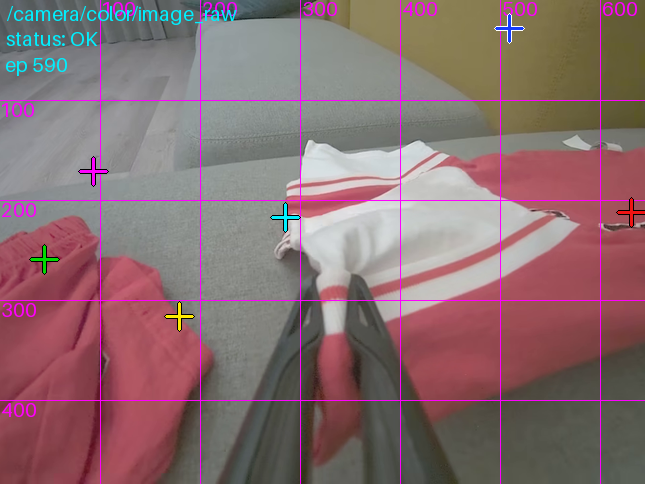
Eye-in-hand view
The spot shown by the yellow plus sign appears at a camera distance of 17.5cm.
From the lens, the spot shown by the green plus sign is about 18.1cm away.
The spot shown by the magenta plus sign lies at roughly 111.1cm from the camera.
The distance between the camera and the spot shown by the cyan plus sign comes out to 25.7cm.
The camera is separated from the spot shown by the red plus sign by 23.5cm.
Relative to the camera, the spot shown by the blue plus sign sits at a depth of 56.0cm.
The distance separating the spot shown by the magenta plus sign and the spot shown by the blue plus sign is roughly 123.1cm.
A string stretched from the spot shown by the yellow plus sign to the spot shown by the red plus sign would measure 32.4cm.
